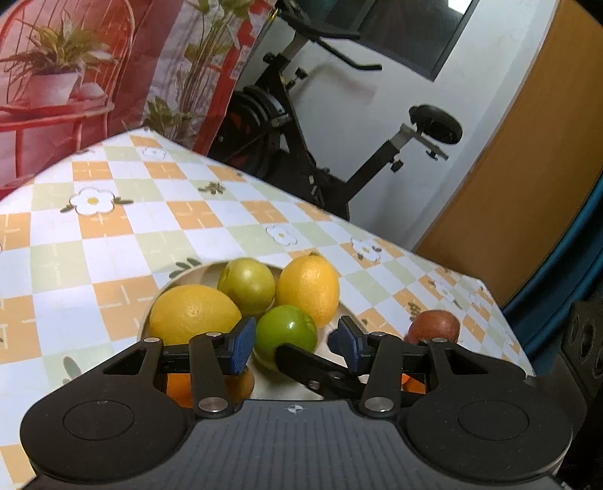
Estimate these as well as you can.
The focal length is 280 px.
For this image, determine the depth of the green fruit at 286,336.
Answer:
0.166 m
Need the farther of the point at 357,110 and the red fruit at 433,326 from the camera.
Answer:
the point at 357,110
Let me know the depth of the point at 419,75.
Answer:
0.993 m
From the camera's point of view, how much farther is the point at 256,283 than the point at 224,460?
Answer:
0.168 m
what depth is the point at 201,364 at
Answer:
0.080 m
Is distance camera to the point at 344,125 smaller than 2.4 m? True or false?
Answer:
true
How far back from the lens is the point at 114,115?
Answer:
0.620 m
